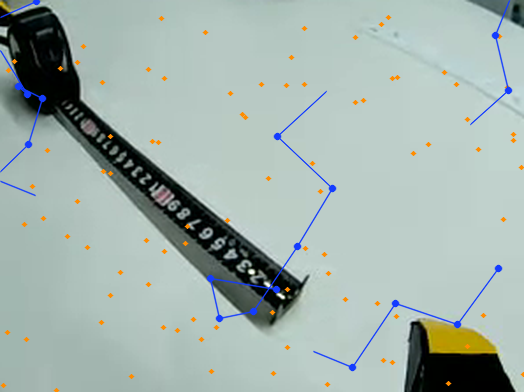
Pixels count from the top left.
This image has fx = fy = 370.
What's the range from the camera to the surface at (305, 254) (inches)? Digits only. 8.8
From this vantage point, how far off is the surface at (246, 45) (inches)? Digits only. 15.8
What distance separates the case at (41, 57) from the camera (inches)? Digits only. 9.8
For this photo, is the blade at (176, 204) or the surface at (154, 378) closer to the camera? surface at (154, 378)
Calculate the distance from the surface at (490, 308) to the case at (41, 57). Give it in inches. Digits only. 15.1
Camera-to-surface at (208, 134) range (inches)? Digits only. 11.3
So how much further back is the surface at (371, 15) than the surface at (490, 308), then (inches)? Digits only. 12.8
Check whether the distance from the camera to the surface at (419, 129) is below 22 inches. yep
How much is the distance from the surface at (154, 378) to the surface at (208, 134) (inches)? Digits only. 7.4
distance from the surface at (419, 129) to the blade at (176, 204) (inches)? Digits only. 9.3
